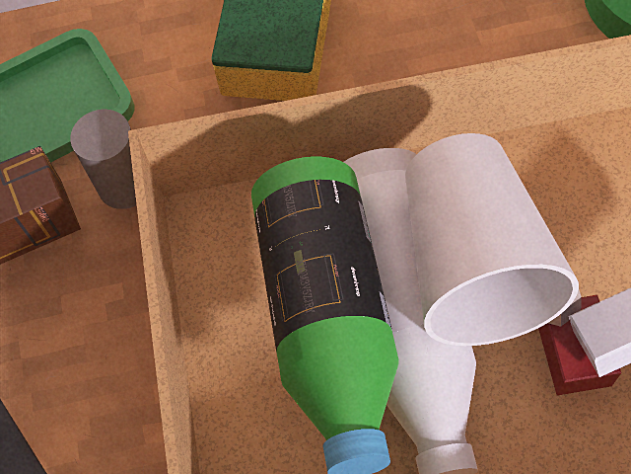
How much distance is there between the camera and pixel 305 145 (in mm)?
589

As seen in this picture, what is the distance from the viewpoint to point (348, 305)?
1.522 ft

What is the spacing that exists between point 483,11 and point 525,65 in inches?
4.81

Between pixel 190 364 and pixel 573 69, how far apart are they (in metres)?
0.28

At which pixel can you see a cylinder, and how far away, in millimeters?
(106,156), 560 millimeters

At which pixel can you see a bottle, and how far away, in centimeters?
[327,306], 46.3 centimeters

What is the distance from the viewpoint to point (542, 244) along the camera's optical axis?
0.46 meters

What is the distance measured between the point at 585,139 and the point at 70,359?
346mm

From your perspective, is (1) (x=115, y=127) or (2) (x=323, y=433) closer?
(2) (x=323, y=433)

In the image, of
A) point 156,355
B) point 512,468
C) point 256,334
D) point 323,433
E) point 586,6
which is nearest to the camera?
point 323,433

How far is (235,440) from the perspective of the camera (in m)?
0.54

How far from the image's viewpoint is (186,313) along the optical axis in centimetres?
57.7

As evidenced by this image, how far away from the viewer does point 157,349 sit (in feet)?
1.61

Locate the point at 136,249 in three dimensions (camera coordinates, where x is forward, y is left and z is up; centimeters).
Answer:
(60.1, 11.2, -0.8)

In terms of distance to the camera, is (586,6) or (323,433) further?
(586,6)

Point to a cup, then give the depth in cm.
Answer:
(479, 240), 45.7 cm

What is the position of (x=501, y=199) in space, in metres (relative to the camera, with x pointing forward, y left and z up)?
(0.472, -0.091, 0.018)

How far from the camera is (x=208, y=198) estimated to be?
610 millimetres

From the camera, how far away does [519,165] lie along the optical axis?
60.7cm

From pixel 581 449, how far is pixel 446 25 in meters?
0.30
